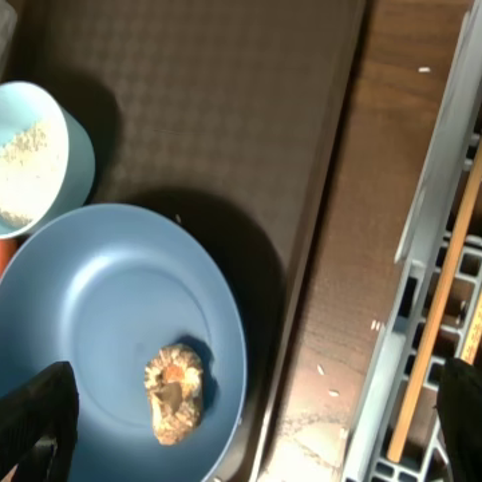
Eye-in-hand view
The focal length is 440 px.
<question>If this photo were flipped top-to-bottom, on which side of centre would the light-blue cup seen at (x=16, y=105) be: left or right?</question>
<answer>Left</answer>
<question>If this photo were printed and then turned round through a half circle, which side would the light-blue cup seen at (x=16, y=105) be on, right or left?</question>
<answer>Right</answer>
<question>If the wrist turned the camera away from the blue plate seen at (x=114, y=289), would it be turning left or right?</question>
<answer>Right</answer>
